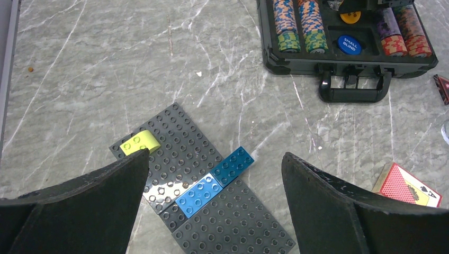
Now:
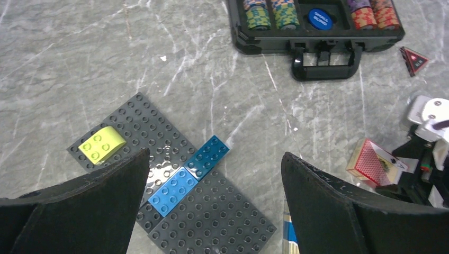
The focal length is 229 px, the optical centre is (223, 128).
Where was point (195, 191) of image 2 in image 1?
[219, 197]
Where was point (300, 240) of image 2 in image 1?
on the gripper
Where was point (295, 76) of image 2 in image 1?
[322, 98]
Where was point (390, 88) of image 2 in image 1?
[421, 114]
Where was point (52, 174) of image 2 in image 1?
[94, 168]
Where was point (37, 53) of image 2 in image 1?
[94, 64]
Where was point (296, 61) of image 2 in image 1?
[323, 83]
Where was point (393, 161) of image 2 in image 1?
[424, 189]
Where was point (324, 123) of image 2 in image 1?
[349, 144]
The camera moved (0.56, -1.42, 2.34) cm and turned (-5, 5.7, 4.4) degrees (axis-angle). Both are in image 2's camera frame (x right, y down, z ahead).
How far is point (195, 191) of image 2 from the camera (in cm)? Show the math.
In image 1: (219, 197)
Lens distortion: small
Without the rotation = (219, 197) rotated by (5, -5.7, -4.4) degrees = (201, 177)
Shift in y = 177 - 191 = -14 px
Pixels from centre = 177 - 128 = 49 px
Depth = (focal length · move down - pixels from centre · move ahead) / shift = (229 · (-1.42) - 49 · 2.34) / (-14) = (-325.18 - 114.66) / (-14) = -439.84 / (-14) = 31.4 cm
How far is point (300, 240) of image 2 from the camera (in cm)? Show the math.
In image 1: it moves with the camera, so can't triangulate
Estimated depth ≈ 11.2 cm
